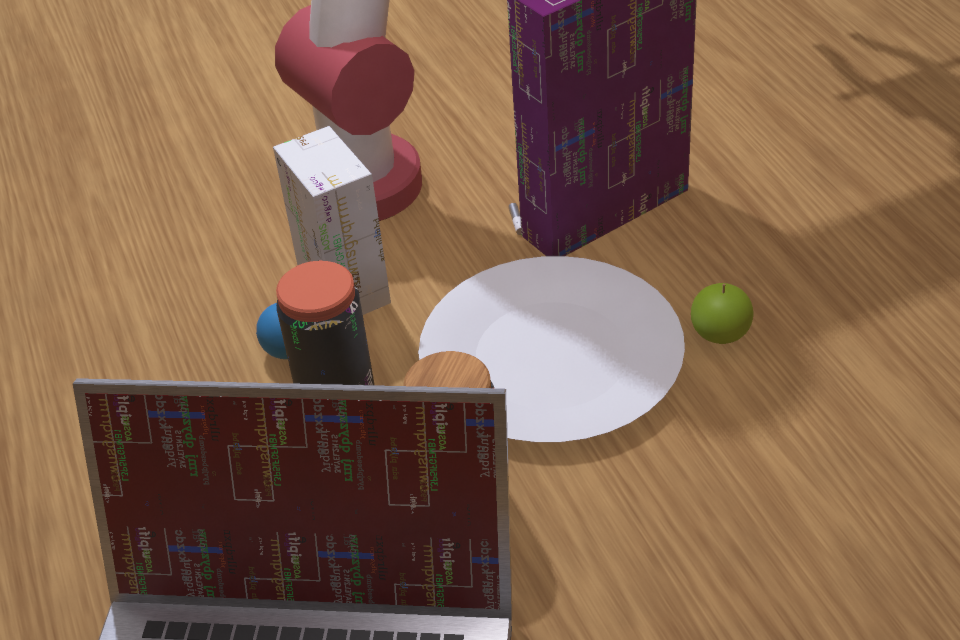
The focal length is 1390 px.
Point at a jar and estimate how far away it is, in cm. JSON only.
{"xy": [323, 325], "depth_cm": 121.4}
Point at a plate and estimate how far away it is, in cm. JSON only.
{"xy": [563, 343], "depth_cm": 136.2}
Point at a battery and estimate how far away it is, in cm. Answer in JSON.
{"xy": [515, 217], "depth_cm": 149.9}
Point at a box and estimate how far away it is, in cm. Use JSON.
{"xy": [333, 211], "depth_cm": 131.6}
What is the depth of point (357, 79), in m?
1.407
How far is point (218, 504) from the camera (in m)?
1.108
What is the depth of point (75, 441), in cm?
131.5
